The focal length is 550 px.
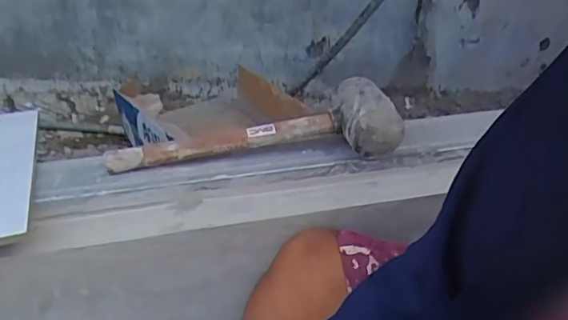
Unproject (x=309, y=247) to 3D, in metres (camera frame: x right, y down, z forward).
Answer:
(0.023, 0.079, 0.502)

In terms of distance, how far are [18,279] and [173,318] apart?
157mm

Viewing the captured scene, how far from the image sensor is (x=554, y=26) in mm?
1316

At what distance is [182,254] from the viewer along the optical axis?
0.540m

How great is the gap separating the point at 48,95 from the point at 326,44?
610mm

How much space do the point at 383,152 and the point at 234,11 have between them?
686 millimetres

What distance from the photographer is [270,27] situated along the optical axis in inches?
46.53

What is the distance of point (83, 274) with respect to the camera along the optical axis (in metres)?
0.527

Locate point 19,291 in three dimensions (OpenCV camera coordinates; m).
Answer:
(-0.247, 0.123, 0.518)

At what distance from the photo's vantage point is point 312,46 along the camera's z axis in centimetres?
123.2

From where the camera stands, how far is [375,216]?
0.567 m

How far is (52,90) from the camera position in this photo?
3.832 ft

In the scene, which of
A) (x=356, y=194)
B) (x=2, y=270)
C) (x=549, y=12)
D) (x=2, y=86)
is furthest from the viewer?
(x=549, y=12)

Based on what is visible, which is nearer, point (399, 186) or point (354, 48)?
point (399, 186)

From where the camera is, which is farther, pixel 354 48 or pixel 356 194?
pixel 354 48

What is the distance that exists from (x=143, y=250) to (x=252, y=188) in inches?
4.81

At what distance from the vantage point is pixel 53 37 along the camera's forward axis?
1137 millimetres

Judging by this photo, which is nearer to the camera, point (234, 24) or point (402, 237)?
point (402, 237)

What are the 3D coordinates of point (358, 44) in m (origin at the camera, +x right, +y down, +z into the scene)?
(0.164, -0.257, 1.231)

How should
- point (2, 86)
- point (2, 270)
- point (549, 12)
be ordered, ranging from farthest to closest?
point (549, 12), point (2, 86), point (2, 270)

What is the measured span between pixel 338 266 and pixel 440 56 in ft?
3.095

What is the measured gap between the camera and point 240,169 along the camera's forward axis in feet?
1.861

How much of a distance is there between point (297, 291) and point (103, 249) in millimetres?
184
